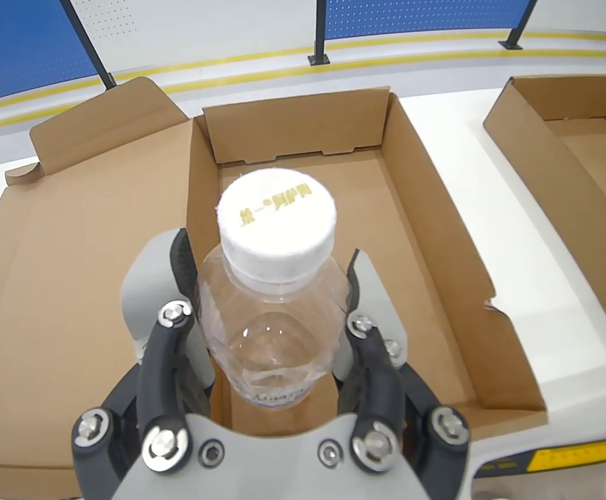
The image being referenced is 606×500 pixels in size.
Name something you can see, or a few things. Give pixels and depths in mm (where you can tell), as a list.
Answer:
- white cap (275, 223): 81 mm
- clear plastic bottle (268, 330)

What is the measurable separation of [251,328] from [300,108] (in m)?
0.277

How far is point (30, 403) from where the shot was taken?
175 mm

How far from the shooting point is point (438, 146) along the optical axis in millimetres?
364

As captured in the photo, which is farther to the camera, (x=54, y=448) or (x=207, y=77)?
(x=207, y=77)

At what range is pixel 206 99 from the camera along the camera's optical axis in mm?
1803

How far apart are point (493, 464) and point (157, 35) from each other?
94.17 inches

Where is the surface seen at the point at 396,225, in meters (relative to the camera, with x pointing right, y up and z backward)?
(0.098, 0.026, -0.301)

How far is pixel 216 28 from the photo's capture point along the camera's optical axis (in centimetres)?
173.0

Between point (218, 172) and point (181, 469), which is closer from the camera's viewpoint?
point (181, 469)

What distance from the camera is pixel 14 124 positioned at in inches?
68.42

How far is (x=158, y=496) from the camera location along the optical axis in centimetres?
4.8

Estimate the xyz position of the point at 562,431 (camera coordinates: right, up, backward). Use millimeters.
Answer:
(203, -141, -210)

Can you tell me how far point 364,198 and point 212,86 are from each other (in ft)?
6.581

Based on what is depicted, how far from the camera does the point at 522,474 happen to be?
19.0 cm

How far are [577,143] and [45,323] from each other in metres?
0.627

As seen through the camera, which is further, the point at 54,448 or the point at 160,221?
the point at 160,221

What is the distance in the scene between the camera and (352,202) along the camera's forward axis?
315 mm
